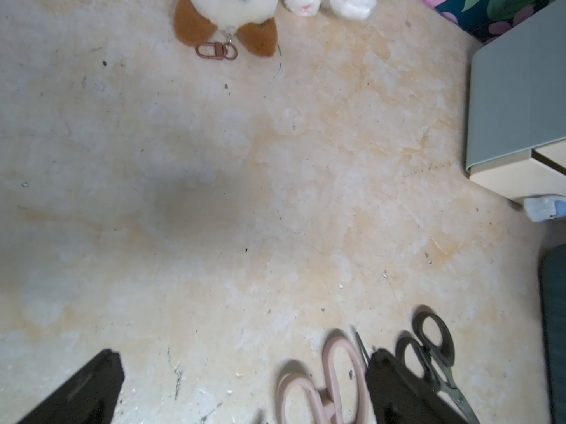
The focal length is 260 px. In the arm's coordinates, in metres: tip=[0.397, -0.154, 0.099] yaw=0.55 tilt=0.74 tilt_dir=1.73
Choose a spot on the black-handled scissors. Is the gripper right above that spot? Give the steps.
Black-handled scissors: at (430, 354)
Where the gripper would land: (211, 319)
Offset right in the image ~ 0.190 m
Offset up in the image ~ -0.037 m
Image right, in the arm's axes = (cos(yaw), sin(yaw)) = (cos(0.55), sin(0.55)) = (0.853, 0.523)
Image up, in the arm's axes = (-sin(yaw), cos(yaw)) = (-0.523, 0.853)
Move = offset right * image right + offset up * image up = 0.190 * (0.853, 0.523) + (-0.037) * (-0.523, 0.853) = (0.181, 0.068) m
Goal = tip + move = (0.397, -0.154) + (0.181, 0.068) = (0.578, -0.086) m
Length of the move = sqrt(0.181**2 + 0.068**2) = 0.193 m
Lined up (within 0.02 m)? 0.193 >= 0.02, so no
